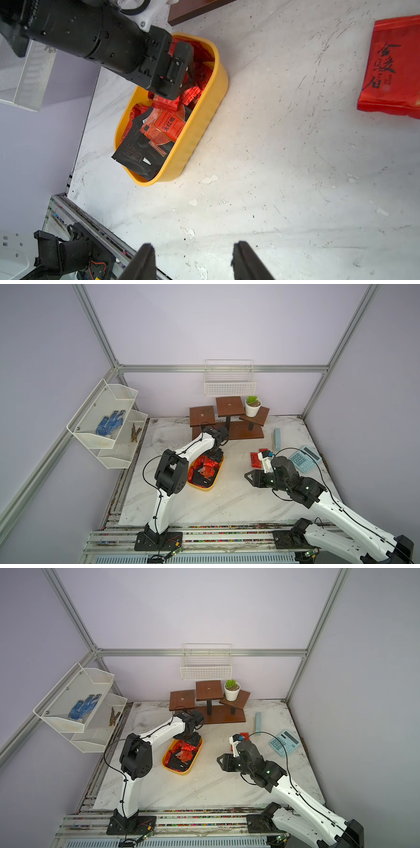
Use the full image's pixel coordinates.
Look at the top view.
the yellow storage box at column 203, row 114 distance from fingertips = 21.9 centimeters
